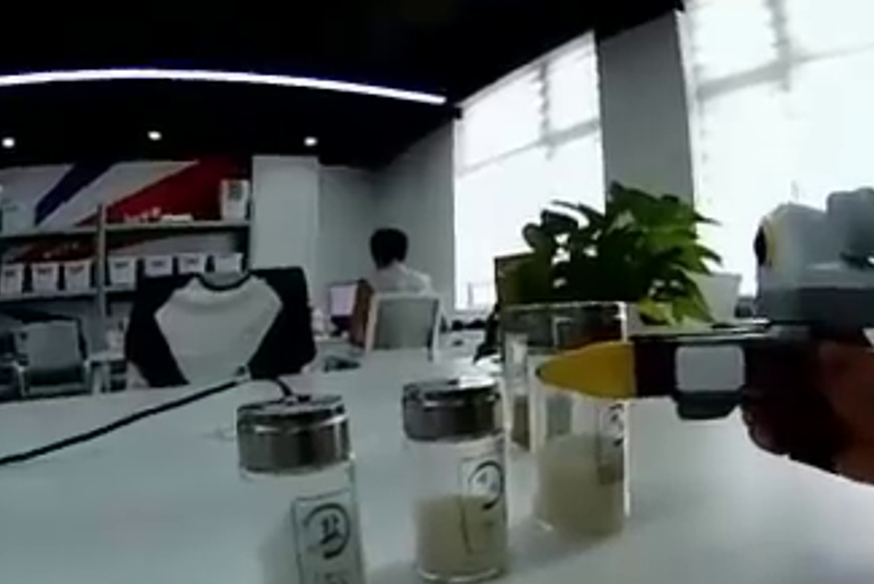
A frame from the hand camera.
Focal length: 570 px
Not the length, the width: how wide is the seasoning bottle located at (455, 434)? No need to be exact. About 0.04 m, judging by the image.
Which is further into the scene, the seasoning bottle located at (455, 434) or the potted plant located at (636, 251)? The potted plant, by depth.
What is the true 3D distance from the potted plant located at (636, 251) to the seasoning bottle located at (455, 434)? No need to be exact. Roughly 0.85 m in a straight line.
